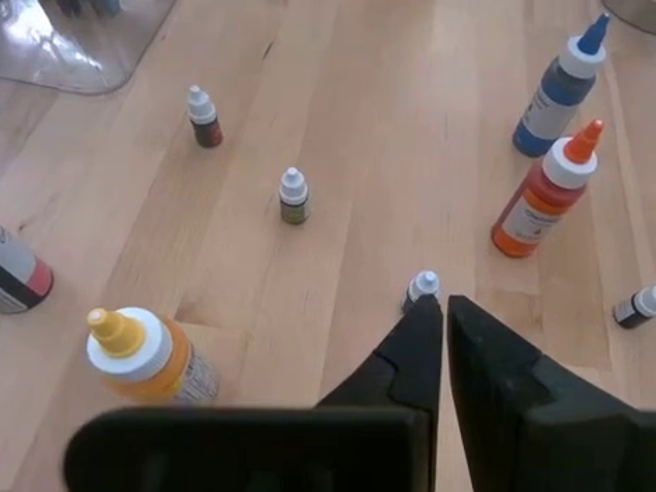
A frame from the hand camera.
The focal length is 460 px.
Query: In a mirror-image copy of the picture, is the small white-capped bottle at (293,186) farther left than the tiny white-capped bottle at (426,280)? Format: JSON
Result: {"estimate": "no"}
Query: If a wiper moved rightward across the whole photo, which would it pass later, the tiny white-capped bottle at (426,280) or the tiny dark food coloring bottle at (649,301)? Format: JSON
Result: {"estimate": "the tiny dark food coloring bottle"}
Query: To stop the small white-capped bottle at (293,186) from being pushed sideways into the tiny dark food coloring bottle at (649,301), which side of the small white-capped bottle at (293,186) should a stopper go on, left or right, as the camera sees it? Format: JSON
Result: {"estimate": "right"}
